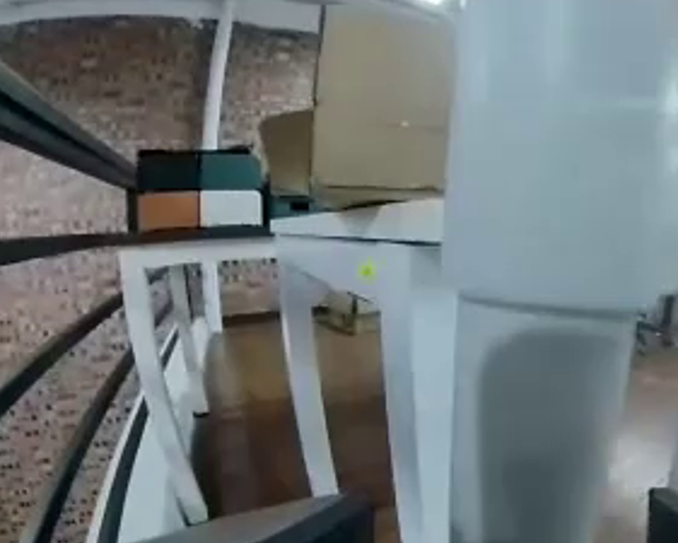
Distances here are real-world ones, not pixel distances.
A straight line from the spot at pixel (225, 273) to the spot at pixel (380, 124) would be 2.90 metres long.
Of the spot at pixel (380, 124) and the spot at pixel (203, 322), the shallower in depth is the spot at pixel (380, 124).
From the camera's viewpoint, the closer of the spot at pixel (201, 285) and the spot at pixel (211, 418) is the spot at pixel (211, 418).
The spot at pixel (271, 365) lies at roughly 2.09 metres from the camera.
